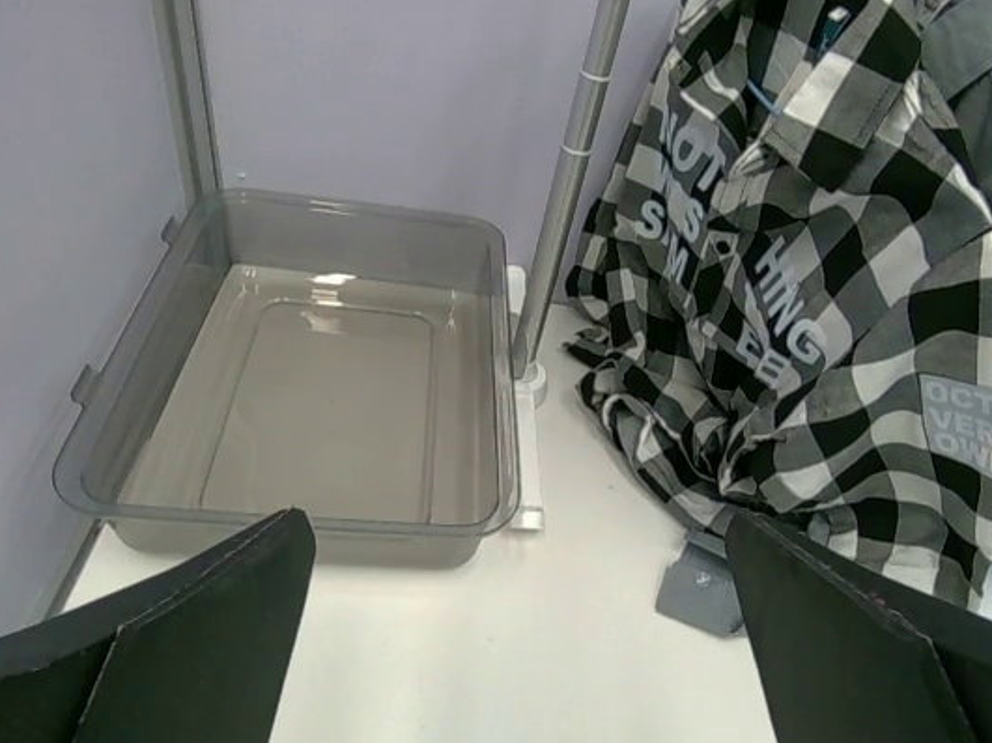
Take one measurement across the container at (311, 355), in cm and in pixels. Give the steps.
Physical size ≈ 31.6 cm
Opposite edges: (105, 366), (512, 388)
Size in pixels = √((512 − 105)² + (388 − 366)²) = 408 px
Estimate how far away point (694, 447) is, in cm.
65.1
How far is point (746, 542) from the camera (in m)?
0.142
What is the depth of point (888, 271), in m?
0.429
